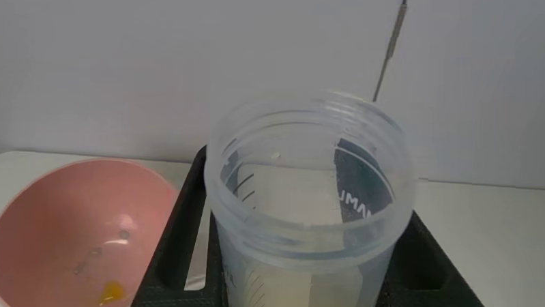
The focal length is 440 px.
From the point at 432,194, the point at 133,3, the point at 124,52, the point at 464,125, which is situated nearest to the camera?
the point at 133,3

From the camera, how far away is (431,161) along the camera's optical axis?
45.5 centimetres

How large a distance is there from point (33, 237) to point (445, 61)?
0.37 m

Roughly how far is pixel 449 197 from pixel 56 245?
0.39 meters

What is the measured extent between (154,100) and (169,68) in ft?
0.14

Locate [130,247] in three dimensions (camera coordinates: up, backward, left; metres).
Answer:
(-0.086, -0.389, 0.129)

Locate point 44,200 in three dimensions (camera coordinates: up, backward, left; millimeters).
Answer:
(-40, -364, 195)

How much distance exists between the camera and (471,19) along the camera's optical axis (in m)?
0.34

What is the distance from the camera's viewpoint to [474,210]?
1.495ft

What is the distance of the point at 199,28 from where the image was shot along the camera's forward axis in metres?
0.35

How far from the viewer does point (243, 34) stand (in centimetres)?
35.2

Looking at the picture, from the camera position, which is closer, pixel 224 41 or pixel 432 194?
pixel 224 41

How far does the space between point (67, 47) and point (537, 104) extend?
0.41m

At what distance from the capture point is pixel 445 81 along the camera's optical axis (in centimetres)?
38.0

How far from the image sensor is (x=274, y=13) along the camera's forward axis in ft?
1.11

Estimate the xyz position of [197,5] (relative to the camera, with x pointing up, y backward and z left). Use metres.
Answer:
(0.112, -0.335, 0.057)

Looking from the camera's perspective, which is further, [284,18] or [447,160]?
[447,160]

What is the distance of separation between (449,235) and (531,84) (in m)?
0.15

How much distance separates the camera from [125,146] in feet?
1.51

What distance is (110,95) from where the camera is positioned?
1.329ft

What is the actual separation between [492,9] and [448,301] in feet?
1.03

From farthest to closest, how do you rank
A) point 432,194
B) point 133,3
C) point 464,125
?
point 432,194 > point 464,125 > point 133,3

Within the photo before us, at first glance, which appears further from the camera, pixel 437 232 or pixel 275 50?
pixel 437 232
